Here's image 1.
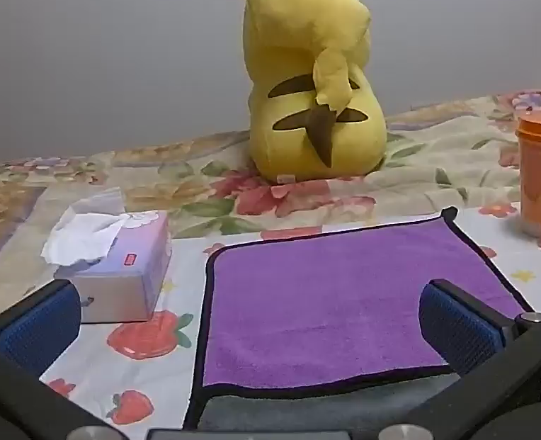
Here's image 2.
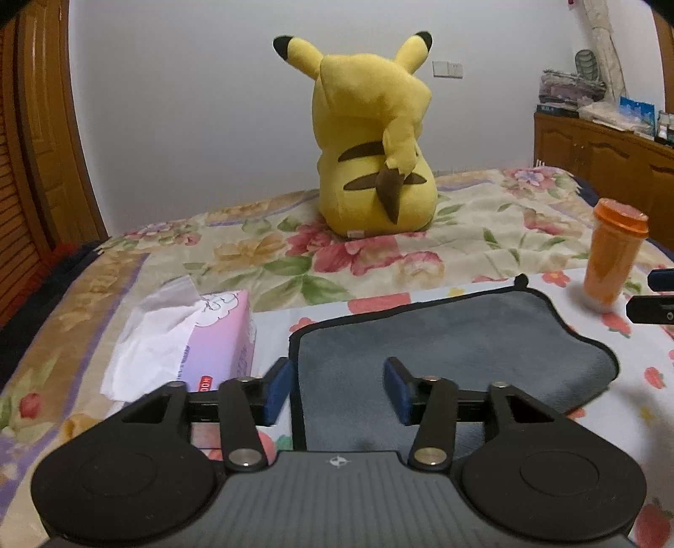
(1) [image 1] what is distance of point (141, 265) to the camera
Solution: approx. 19.3 inches
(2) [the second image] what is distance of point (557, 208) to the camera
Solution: approx. 26.1 inches
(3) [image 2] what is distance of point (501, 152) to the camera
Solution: approx. 60.1 inches
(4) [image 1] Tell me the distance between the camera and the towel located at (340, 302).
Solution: approx. 19.3 inches
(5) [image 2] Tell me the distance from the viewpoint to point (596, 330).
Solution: approx. 11.2 inches
